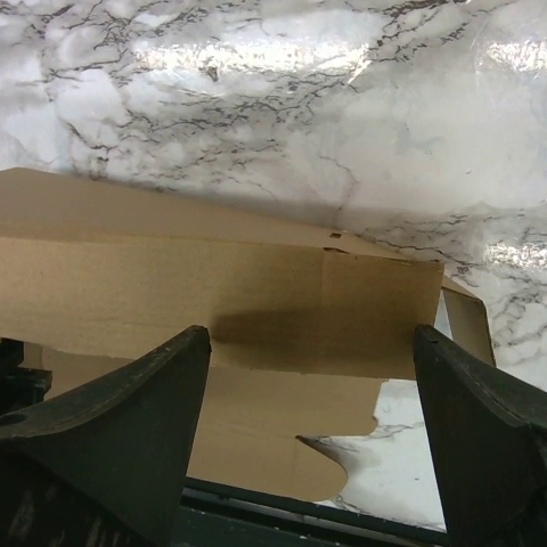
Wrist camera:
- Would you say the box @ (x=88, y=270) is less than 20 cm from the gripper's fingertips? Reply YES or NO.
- YES
